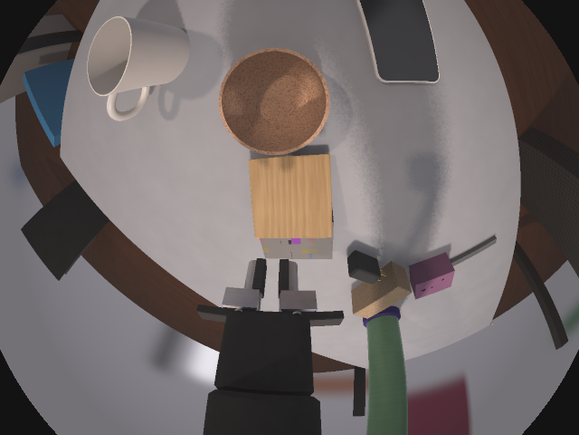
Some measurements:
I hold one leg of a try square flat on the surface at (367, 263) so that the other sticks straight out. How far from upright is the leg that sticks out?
about 90°
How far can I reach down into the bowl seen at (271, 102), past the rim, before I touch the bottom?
about 4 cm
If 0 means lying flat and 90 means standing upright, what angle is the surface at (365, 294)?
about 90°
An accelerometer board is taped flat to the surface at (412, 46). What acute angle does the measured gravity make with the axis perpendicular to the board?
about 0°
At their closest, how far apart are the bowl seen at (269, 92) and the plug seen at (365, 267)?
about 17 cm
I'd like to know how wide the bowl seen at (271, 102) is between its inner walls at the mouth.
about 8 cm
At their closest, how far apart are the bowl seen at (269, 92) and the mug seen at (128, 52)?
about 7 cm
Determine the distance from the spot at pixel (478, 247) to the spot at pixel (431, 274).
about 12 cm
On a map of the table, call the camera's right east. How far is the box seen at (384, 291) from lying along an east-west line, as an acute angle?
about 62°
